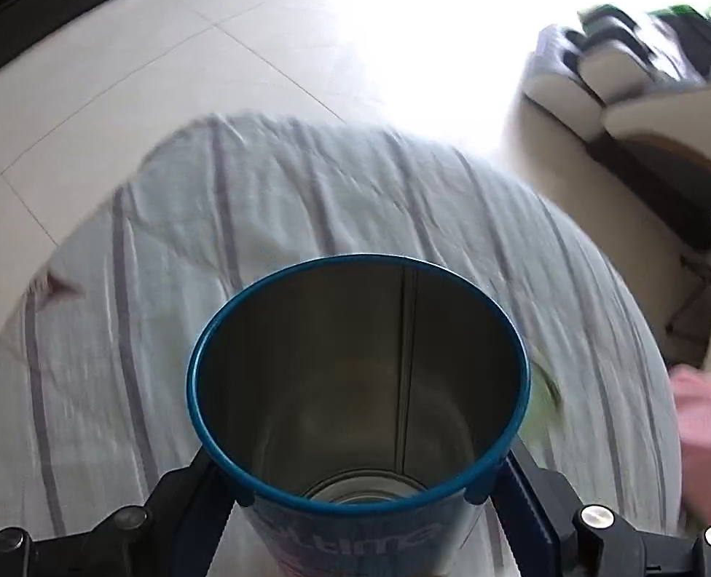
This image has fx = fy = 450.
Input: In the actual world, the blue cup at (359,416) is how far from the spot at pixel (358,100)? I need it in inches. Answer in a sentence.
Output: My estimate is 49.4 in.
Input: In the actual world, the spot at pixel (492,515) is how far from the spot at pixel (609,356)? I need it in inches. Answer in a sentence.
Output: My estimate is 6.4 in.
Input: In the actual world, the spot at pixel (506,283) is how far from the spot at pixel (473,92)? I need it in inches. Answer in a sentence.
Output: My estimate is 52.4 in.
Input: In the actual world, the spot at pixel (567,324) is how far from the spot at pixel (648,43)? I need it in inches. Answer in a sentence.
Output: My estimate is 62.8 in.
